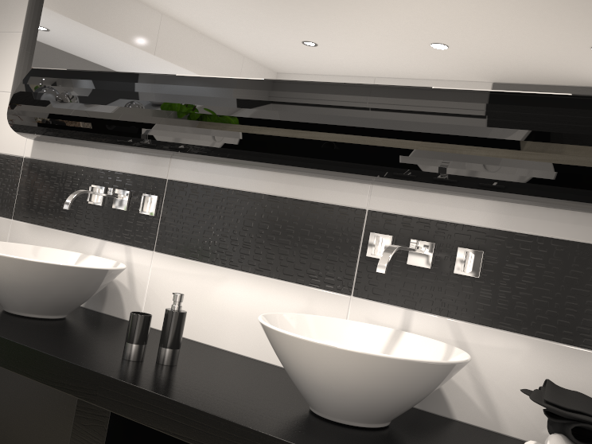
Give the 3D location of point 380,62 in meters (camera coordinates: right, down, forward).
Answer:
(0.24, -0.44, 1.96)

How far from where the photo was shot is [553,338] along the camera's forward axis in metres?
1.88

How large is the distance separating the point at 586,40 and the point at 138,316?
140cm

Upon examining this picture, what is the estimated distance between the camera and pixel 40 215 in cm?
304

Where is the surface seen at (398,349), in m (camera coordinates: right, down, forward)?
(0.30, 0.37, 2.03)

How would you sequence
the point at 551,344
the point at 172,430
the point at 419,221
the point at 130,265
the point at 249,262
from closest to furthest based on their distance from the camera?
the point at 172,430
the point at 551,344
the point at 419,221
the point at 249,262
the point at 130,265

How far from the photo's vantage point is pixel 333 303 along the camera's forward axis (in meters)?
2.25

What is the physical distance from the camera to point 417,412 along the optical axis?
79.3 inches

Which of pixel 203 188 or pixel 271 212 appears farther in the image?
pixel 203 188

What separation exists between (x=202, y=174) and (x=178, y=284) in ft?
1.35

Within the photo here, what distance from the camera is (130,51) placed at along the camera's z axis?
8.16 feet

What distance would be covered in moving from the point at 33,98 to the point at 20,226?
63cm

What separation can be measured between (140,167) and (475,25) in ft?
4.79

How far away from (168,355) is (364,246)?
0.68 metres

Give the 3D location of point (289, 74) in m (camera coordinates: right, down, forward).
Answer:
(-0.02, -0.44, 2.12)

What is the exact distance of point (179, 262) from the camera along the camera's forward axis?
2.61 meters

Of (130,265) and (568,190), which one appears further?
(130,265)

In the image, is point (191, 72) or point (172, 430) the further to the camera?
point (191, 72)

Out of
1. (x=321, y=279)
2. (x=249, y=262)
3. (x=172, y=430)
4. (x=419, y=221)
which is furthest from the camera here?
(x=249, y=262)

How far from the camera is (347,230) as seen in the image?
88.7 inches

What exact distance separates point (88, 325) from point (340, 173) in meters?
1.05

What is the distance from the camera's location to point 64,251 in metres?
2.80

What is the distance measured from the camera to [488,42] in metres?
1.80
